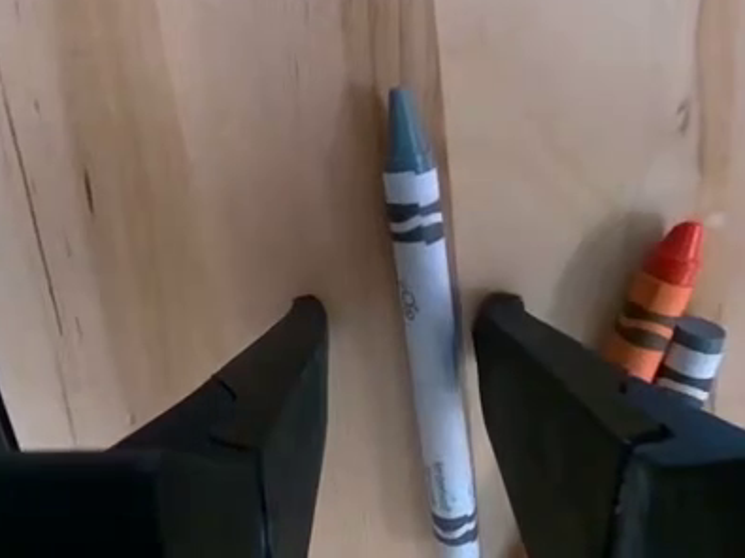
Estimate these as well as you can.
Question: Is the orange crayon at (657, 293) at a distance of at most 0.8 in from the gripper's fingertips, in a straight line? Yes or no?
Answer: no

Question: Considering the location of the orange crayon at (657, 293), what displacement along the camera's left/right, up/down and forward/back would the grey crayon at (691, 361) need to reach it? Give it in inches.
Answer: 0.2 in to the left; 0.4 in up; 0.0 in back

